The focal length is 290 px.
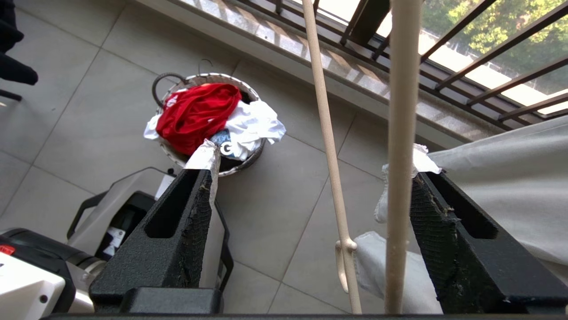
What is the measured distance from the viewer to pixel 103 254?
3.342 feet

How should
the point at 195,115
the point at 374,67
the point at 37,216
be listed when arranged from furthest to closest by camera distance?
the point at 37,216, the point at 374,67, the point at 195,115

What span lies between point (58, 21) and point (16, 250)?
4.525 ft

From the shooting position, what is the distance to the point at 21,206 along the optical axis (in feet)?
4.14

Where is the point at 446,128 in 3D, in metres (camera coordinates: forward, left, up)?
(1.081, -0.608, 0.114)

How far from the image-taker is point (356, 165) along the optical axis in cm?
133.1

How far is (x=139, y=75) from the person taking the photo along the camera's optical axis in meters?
1.34

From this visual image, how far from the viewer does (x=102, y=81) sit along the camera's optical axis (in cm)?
132.8

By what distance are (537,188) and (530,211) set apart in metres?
0.04

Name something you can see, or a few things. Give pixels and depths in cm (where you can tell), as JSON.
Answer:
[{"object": "laundry basket", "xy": [251, 93], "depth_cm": 101.2}, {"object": "red garment", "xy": [195, 113], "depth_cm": 91.0}, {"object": "hanger", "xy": [330, 146]}]

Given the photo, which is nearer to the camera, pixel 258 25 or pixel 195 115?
pixel 195 115

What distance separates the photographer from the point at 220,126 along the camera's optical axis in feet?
3.13

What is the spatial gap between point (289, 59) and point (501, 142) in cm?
83.6

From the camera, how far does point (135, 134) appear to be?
131.1 cm

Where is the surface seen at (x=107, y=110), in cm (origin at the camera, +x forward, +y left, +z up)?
(131.6, 81.4, 22.2)

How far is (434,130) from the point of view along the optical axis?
115.0 centimetres

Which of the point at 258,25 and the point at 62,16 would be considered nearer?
the point at 258,25

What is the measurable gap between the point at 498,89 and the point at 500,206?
2.199 ft
